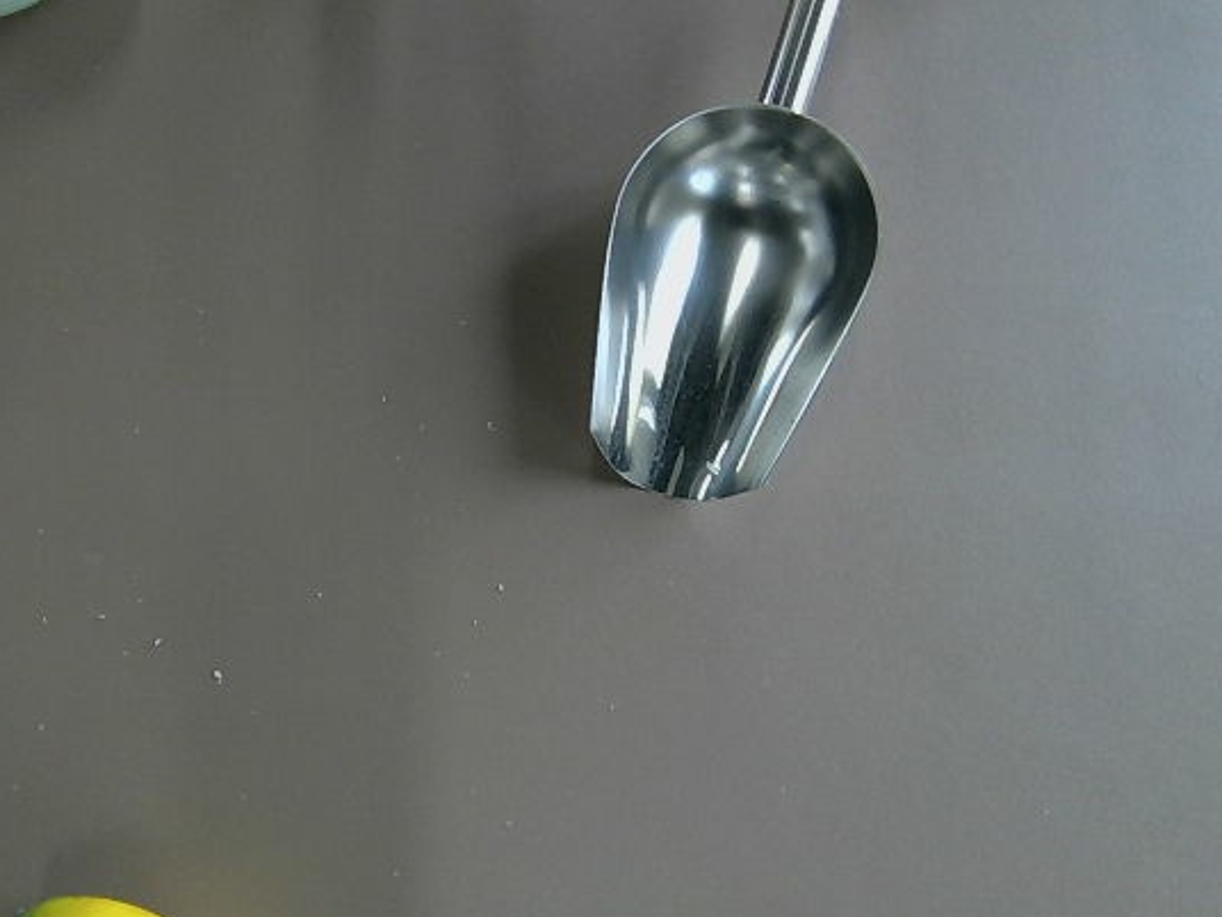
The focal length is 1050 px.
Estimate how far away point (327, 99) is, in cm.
43.9
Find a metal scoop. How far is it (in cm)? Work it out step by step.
Location: (744, 231)
Edge pixels: (638, 160), (873, 203)
Apparent span = sqrt((873 - 638)^2 + (203 - 160)^2) = 239 px
True span: about 8.6 cm
Depth = focal length * true span / apparent span = 1050 * 8.6 / 239 = 37.8 cm
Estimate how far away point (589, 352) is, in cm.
42.1
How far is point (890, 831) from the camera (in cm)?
39.0
